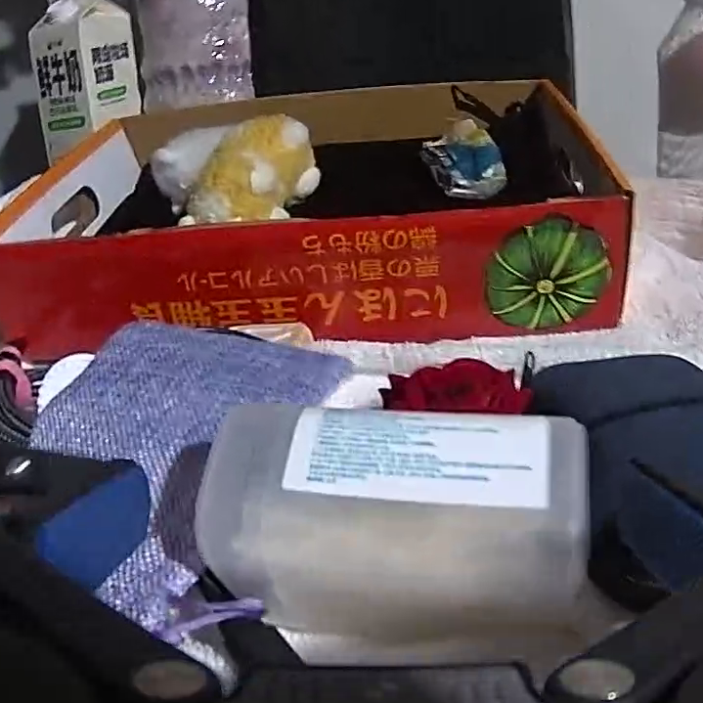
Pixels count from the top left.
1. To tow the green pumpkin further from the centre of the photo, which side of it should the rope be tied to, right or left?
right
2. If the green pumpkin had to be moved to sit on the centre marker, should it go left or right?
left
